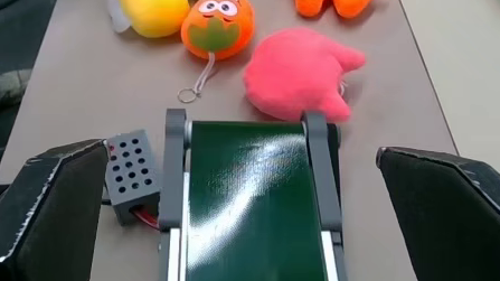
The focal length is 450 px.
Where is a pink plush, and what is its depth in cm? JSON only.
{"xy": [298, 66], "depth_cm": 37.5}
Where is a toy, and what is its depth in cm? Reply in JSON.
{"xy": [148, 1], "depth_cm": 43.0}
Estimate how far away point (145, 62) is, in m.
0.437
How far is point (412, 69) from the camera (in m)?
0.437
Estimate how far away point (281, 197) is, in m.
0.290
